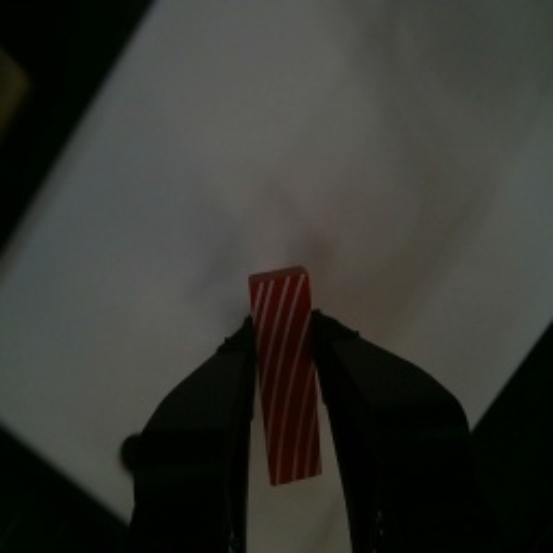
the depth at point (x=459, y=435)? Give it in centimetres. Looks like 7.2cm.
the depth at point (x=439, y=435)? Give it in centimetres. Looks like 7.1cm.
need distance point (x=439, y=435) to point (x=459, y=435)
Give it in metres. Close to 0.004m.
